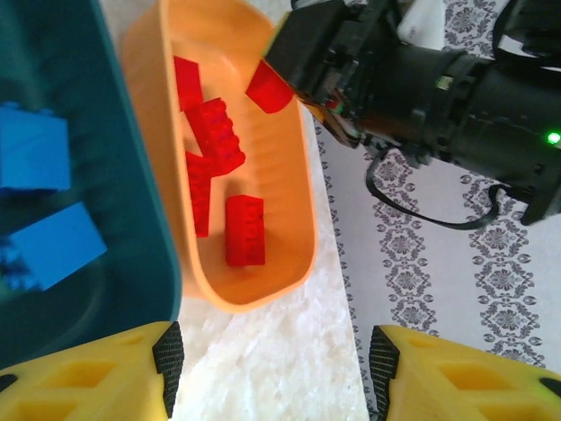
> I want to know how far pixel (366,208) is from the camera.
0.587 metres
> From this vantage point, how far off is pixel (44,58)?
0.199 metres
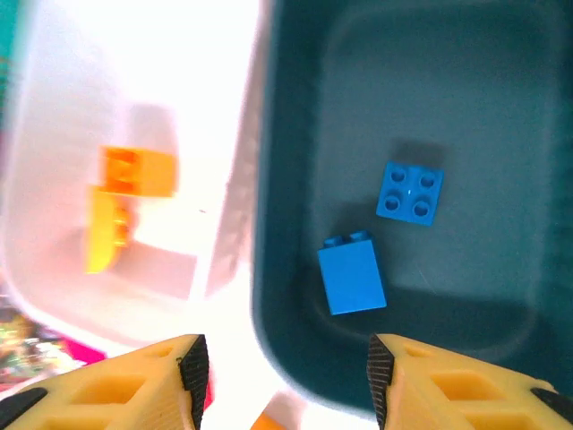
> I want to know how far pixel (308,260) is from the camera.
0.233 metres
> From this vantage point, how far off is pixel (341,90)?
0.226 metres
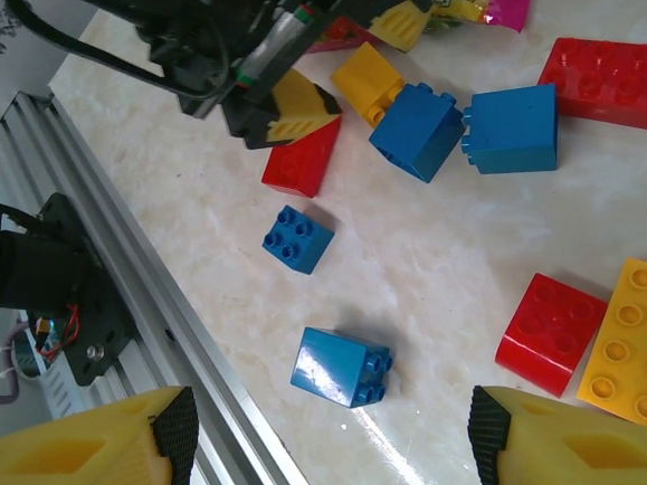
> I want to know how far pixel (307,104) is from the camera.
0.234 metres
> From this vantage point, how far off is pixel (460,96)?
0.258 metres
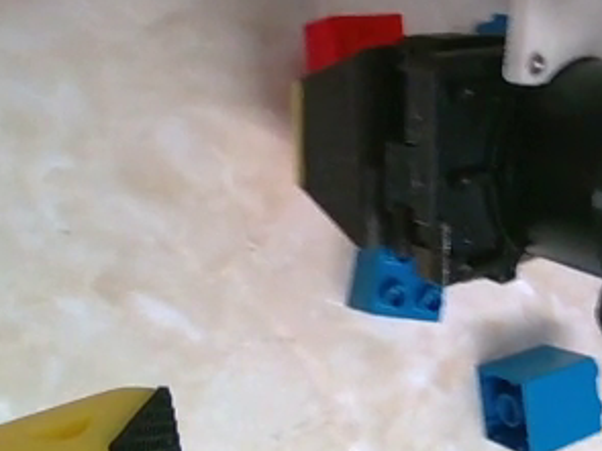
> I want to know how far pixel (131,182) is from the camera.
0.281 metres
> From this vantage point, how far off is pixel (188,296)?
0.291 metres
